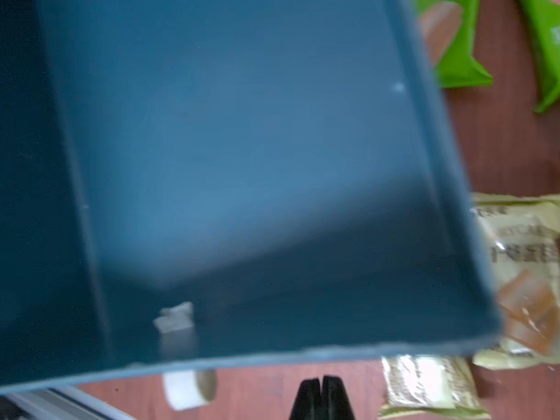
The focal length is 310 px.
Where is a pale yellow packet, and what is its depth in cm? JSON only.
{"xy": [522, 224], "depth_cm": 12.6}
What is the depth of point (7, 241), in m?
0.13
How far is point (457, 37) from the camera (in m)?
0.14
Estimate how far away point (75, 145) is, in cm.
15.7
